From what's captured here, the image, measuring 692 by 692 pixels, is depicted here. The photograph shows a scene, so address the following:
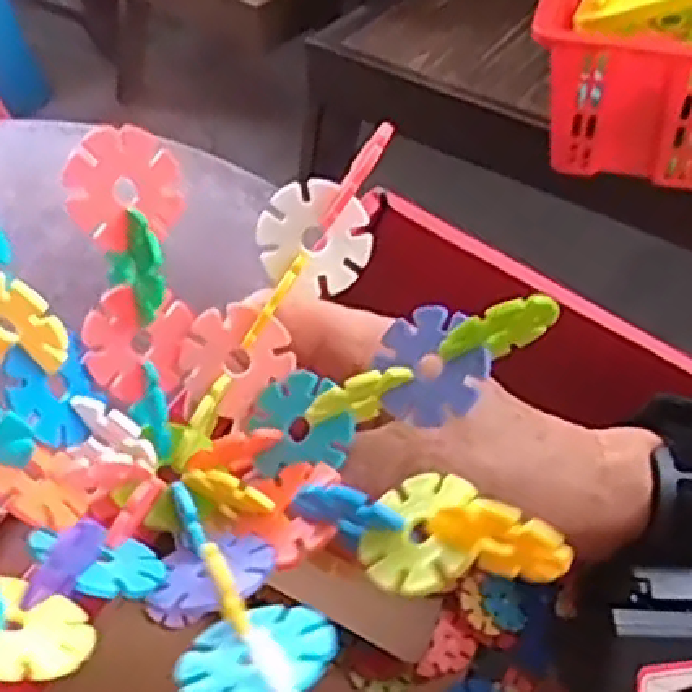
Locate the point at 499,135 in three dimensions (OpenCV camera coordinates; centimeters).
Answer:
(17.7, -23.9, 107.6)

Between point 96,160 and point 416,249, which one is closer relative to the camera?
point 96,160

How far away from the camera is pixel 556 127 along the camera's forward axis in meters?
0.904

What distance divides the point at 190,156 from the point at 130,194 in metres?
0.478

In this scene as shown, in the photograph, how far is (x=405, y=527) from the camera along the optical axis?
0.217m

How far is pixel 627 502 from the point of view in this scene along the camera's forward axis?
0.900 ft

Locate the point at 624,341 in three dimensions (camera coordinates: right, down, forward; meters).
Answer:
(0.112, -0.001, 0.366)

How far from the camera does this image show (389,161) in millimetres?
1168

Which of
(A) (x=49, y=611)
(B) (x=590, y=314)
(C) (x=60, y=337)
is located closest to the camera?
(A) (x=49, y=611)

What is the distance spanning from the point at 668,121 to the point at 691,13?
0.103 meters

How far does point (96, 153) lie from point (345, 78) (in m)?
0.968

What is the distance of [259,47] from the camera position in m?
1.349

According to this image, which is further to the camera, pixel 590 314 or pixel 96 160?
pixel 590 314

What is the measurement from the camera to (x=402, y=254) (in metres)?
0.369

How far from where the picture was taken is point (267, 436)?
25.5cm

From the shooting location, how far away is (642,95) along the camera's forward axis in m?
0.846

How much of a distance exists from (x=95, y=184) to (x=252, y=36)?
1152mm

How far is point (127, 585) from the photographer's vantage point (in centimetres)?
21.2

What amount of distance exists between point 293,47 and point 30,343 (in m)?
1.164

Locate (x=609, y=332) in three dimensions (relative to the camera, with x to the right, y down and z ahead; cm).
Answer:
(10.5, -0.5, 36.5)

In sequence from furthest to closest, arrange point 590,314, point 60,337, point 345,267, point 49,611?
point 590,314 → point 345,267 → point 60,337 → point 49,611

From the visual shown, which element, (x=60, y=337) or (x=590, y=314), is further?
(x=590, y=314)

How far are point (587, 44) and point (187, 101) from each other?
0.927 m
